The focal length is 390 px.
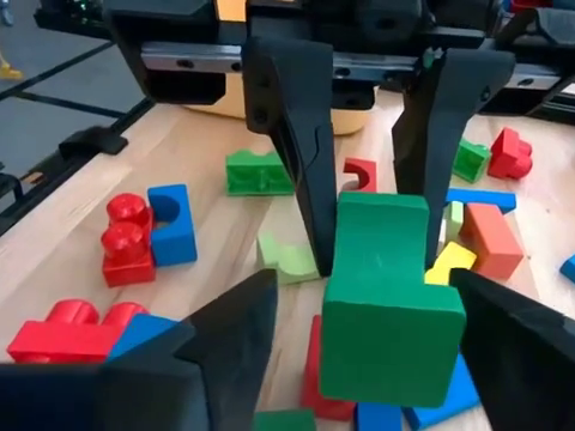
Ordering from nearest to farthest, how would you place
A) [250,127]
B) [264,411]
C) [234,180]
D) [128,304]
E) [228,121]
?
[250,127] → [264,411] → [128,304] → [234,180] → [228,121]

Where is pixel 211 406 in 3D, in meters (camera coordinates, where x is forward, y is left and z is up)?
(0.064, 0.012, -0.031)

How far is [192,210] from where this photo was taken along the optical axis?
0.35 metres

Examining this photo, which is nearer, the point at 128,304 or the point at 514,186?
the point at 128,304

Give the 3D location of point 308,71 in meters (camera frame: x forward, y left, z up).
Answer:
(0.127, -0.007, 0.047)

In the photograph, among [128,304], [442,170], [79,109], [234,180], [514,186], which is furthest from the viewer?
[79,109]

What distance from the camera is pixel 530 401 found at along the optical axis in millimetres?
66

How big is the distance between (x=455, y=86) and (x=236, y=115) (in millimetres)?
359

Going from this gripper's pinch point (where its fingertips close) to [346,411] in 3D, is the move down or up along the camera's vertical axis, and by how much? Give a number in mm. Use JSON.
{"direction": "down", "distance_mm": 89}

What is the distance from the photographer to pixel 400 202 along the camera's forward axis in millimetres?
123

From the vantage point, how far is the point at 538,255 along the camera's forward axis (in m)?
0.32

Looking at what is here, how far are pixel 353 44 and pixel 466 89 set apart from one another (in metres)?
0.04

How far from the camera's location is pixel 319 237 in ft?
0.43

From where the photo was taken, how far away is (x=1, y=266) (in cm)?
29.7

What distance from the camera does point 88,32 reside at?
2.129 ft

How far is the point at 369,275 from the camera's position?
0.350 feet

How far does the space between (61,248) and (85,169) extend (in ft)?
0.34

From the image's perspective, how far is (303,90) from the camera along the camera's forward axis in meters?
0.13

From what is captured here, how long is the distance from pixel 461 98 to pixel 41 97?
2.55m

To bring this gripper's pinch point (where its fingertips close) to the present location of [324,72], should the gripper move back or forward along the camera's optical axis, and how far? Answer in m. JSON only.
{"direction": "forward", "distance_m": 0.020}

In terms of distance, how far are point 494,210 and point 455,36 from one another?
0.737 feet

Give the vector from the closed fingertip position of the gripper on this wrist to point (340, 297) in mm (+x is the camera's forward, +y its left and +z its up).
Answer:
(-25, 10, 2)

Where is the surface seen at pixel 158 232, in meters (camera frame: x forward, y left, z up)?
(0.286, 0.090, -0.012)

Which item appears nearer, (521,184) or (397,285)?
(397,285)

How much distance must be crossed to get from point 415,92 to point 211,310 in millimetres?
125

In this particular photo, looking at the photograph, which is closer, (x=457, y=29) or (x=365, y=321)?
(x=365, y=321)

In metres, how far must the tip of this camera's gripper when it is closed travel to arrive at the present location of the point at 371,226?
0.02
